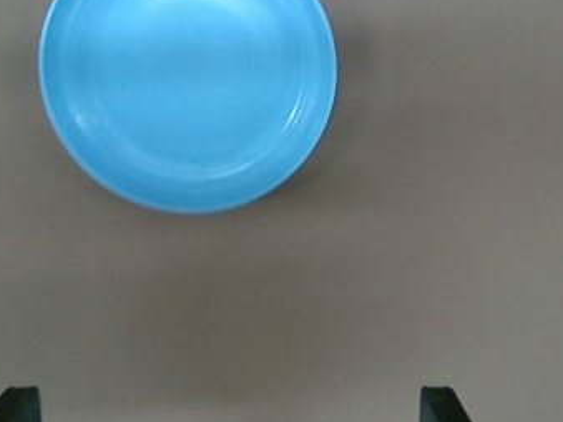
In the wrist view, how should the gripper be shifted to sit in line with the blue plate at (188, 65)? Left: 1.9 in, up: 3.9 in.
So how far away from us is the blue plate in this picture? 17.6 in.
